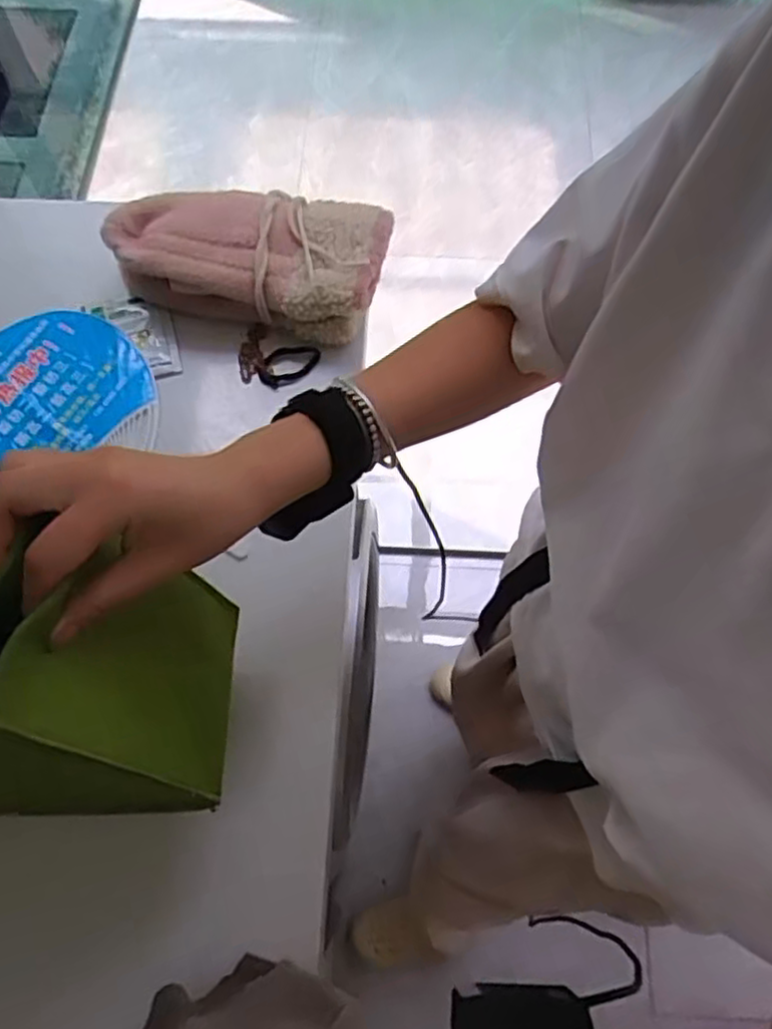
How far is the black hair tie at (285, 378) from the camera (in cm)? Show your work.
Opposite edges: (256, 375), (321, 353)
Actual size ≈ 6.0 cm
Size in pixels = √((321 - 256)² + (375 - 353)²) = 69 px
Focal length ≈ 700 px
Distance from the camera = focal length × actual size / size in pixels = 700 × 6.0 / 69 = 60.9 cm
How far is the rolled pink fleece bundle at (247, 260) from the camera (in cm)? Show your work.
Opposite edges: (105, 217), (378, 283)
Actual size ≈ 24.5 cm
Size in pixels = √((378 - 105)² + (283 - 217)²) = 281 px
Distance from the camera = focal length × actual size / size in pixels = 700 × 24.5 / 281 = 61.0 cm
